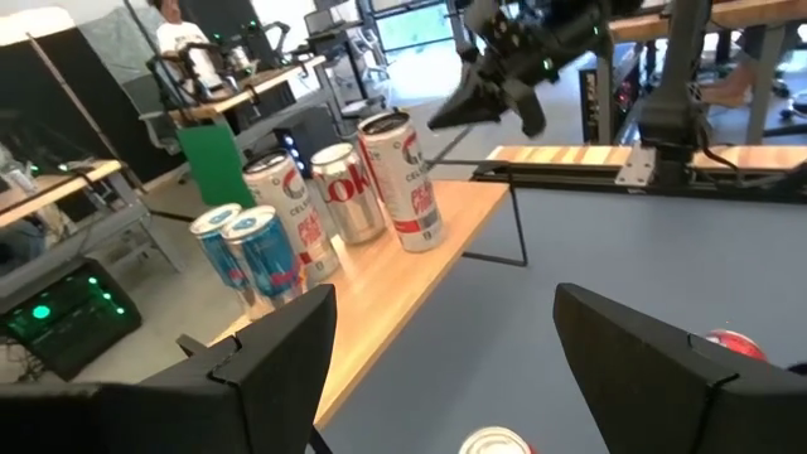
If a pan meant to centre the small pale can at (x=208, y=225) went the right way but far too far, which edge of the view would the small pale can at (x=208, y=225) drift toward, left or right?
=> right
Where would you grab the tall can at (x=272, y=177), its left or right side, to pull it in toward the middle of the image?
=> right
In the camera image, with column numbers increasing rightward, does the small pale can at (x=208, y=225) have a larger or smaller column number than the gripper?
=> smaller
